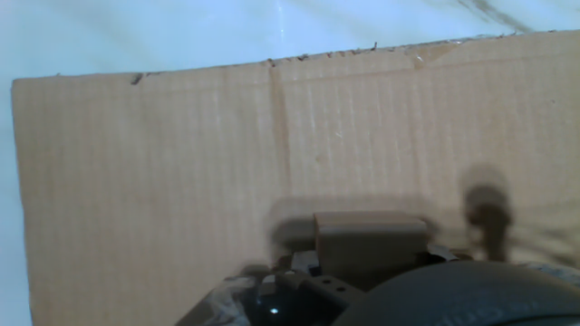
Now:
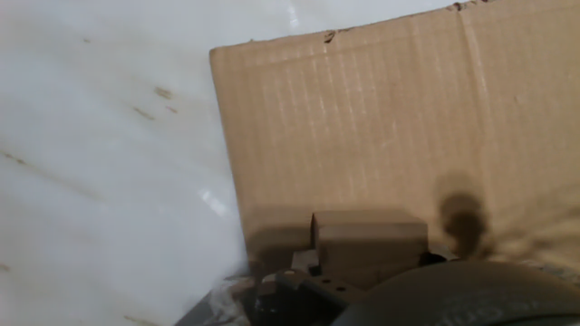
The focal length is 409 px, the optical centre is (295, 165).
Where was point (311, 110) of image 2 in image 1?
[110, 150]
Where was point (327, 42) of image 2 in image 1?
[134, 83]
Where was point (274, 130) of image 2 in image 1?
[69, 167]
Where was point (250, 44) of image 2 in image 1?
[55, 78]
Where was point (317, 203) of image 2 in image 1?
[105, 244]
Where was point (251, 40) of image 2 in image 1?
[57, 74]
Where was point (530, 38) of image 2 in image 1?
[341, 100]
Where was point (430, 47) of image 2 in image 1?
[239, 99]
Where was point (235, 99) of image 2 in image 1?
[33, 131]
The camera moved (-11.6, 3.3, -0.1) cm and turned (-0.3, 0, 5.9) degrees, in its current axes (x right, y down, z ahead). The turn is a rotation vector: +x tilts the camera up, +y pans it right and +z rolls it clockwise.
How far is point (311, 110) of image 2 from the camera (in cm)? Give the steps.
Same point in image 1: (110, 150)
Lens distortion: small
With the camera's turn undone = (110, 150) rotated by (0.3, 0, -5.9) degrees = (109, 167)
Parallax in x = 109 - 311 = -202 px
Pixels from centre = 109 - 295 = -186 px
Depth = (focal length * move right - pixels from centre * move ahead) / parallax = (409 * (-11.6) - (-186) * (-0.1)) / (-202) = (-4744.4 - 18.6) / (-202) = -4763 / (-202) = 23.6 cm
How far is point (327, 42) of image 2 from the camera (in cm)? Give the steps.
Same point in image 1: (134, 83)
Lens distortion: small
With the camera's turn undone = (134, 83) rotated by (0.3, 0, -5.9) degrees = (126, 98)
Parallax in x = 126 - 327 = -201 px
Pixels from centre = 126 - 295 = -169 px
Depth = (focal length * move right - pixels from centre * move ahead) / parallax = (409 * (-11.6) - (-169) * (-0.1)) / (-201) = (-4744.4 - 16.9) / (-201) = -4761.3 / (-201) = 23.7 cm
